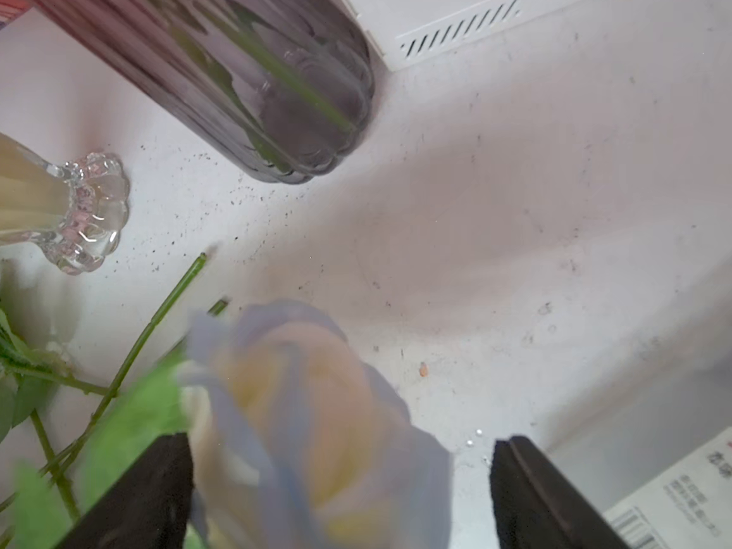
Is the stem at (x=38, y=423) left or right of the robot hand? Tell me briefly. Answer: Left, I think.
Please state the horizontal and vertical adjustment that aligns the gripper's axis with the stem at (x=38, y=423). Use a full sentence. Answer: It's 24.3 centimeters left and 19.3 centimeters down in the gripper's frame.
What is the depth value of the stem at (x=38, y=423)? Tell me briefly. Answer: Estimated at 33.0 centimeters.
